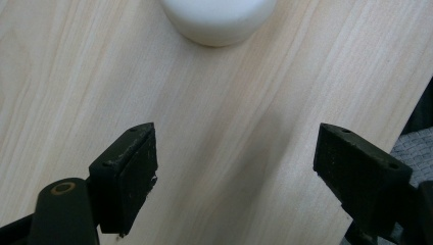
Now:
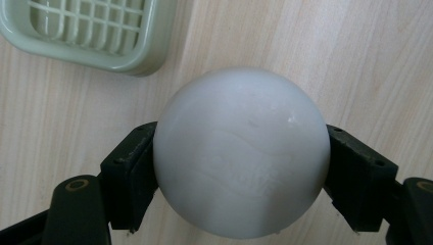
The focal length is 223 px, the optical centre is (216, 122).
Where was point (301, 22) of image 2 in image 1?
out of view
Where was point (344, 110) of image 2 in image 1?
out of view
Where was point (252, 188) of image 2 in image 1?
out of view
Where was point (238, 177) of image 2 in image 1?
out of view
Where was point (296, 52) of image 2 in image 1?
out of view
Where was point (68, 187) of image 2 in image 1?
on the gripper
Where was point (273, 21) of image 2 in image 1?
out of view
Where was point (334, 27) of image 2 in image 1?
out of view
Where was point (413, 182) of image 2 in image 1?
on the gripper
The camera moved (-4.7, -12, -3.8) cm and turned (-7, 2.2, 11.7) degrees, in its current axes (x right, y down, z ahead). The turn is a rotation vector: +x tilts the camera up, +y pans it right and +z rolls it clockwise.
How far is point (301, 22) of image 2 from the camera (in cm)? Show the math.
In image 1: out of view, so can't triangulate
Depth ≈ 14.4 cm
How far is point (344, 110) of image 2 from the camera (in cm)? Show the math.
In image 1: out of view, so can't triangulate
Depth ≈ 15.5 cm
